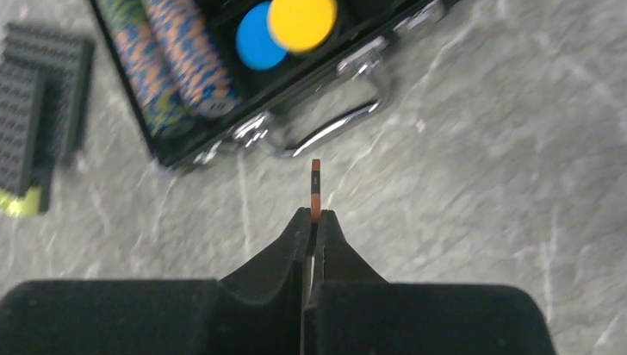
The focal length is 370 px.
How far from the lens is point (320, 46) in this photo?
0.884 ft

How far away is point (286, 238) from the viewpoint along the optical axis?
0.356 feet

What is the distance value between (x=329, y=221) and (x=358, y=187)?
0.522ft

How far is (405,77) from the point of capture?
0.261 m

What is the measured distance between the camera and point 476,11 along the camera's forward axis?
238 mm

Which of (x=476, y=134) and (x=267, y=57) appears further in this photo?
(x=267, y=57)

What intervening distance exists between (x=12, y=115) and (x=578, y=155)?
1.620ft

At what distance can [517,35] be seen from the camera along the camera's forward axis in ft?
0.751

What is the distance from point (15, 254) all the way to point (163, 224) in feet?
0.859

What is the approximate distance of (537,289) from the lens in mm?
235

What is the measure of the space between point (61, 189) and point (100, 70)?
147 mm

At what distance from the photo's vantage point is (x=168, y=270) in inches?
14.73

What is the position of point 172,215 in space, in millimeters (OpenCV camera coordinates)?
(-135, 37, 366)

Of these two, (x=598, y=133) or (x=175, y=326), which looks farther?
(x=598, y=133)

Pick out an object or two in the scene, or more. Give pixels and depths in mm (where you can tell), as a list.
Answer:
- blue disc [257,37]: 293 mm
- green-and-orange rows [174,51]: 289 mm
- grey marbled table [510,137]: 235 mm
- brown-and-white poker chip [313,184]

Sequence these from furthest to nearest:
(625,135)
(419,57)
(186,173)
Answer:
1. (186,173)
2. (419,57)
3. (625,135)

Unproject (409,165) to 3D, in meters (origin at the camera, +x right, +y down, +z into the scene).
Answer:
(0.069, -0.009, 0.265)

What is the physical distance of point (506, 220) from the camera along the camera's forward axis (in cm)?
24.0
